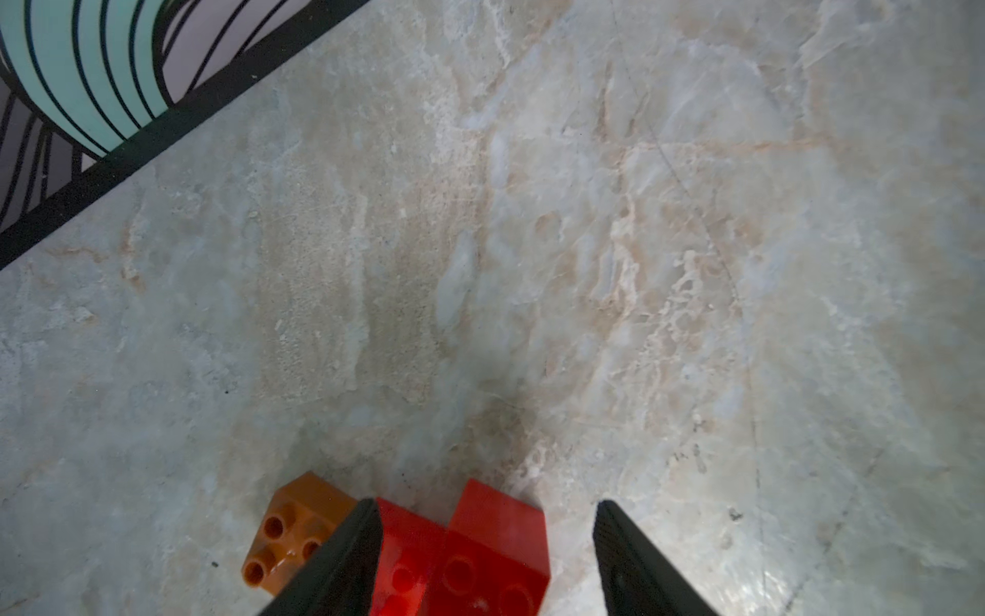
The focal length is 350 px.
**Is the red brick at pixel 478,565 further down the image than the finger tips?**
yes

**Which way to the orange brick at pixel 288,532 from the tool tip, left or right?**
left

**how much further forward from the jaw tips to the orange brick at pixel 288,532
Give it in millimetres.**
16

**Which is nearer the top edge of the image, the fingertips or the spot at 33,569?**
the fingertips

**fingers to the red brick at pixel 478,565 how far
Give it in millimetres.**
18

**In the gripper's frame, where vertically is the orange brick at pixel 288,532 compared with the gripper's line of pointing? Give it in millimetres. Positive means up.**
-35

